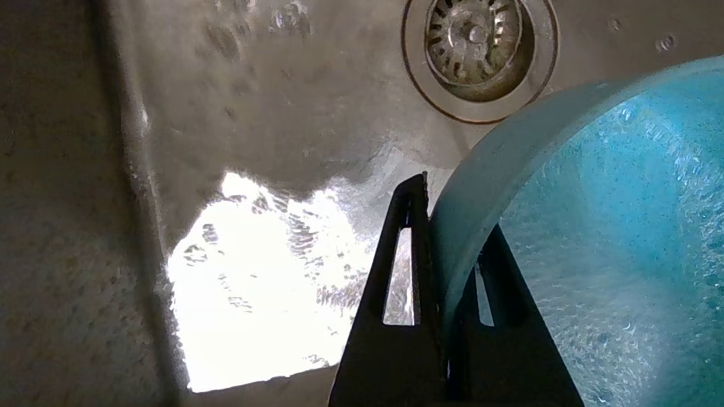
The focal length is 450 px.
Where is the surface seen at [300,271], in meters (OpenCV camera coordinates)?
(-0.039, 0.044, 0.290)

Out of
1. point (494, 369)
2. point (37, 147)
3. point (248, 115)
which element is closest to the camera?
point (494, 369)

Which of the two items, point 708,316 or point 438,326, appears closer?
point 438,326

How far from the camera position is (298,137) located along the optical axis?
0.28 meters

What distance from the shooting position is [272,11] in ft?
0.92

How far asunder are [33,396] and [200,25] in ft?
0.68

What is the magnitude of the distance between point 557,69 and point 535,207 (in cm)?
21.1

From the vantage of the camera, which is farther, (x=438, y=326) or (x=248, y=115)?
(x=248, y=115)

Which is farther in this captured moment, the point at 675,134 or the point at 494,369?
the point at 675,134

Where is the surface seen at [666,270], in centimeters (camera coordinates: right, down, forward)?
(10.8, 2.4, 14.9)

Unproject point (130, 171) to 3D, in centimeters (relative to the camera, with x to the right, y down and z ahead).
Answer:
(-13.8, -1.9, 27.3)

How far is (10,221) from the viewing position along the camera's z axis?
0.17m

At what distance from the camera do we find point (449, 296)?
88 mm

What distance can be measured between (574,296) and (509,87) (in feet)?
0.66

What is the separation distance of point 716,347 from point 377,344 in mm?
140

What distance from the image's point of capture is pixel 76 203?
220mm

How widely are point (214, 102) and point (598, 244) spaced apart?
0.23m

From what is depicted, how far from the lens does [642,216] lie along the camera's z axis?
0.14 m

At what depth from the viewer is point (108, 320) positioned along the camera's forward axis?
0.23 m

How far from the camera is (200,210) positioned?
28.2 centimetres

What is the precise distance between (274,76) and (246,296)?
0.458 feet

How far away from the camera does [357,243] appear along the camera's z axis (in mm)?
299

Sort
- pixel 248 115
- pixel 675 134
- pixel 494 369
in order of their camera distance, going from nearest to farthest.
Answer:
pixel 494 369 → pixel 675 134 → pixel 248 115
